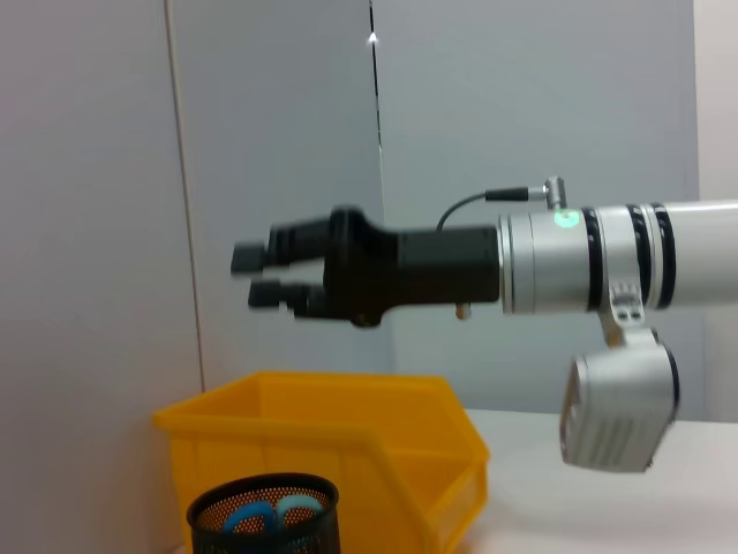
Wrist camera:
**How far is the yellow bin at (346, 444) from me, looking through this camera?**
The yellow bin at (346, 444) sits 46.0 cm from the camera.

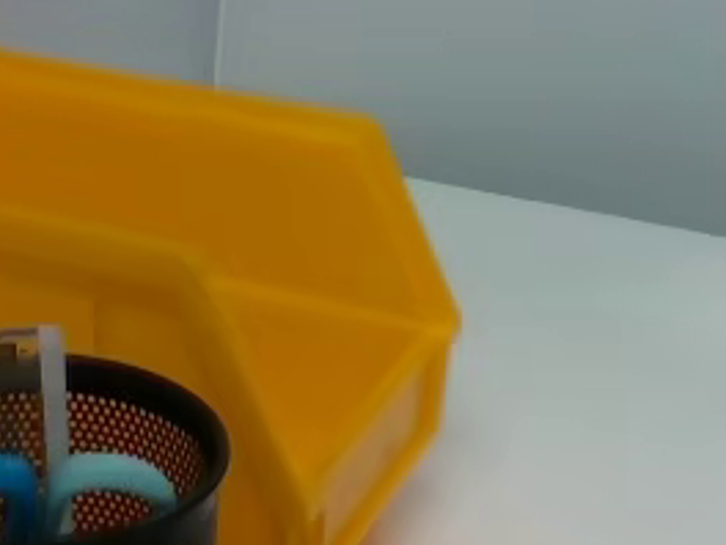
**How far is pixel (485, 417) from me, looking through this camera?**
Pixel (485, 417) sits 61.0 cm from the camera.

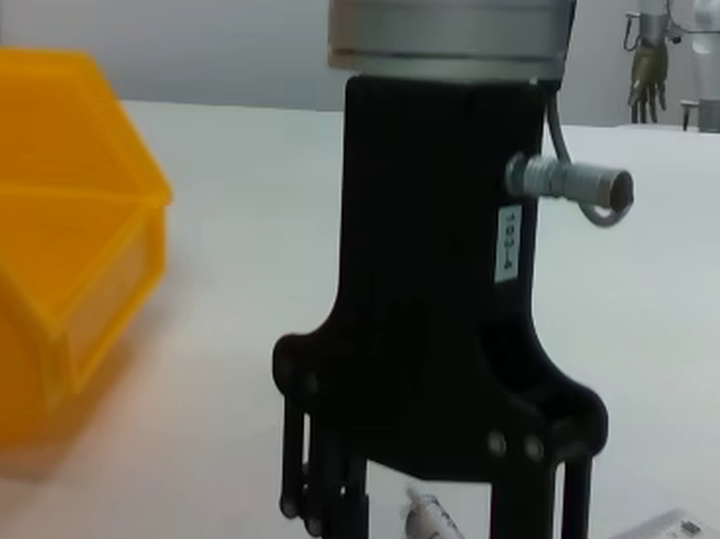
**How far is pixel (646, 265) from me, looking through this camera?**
Pixel (646, 265) sits 60.8 cm from the camera.

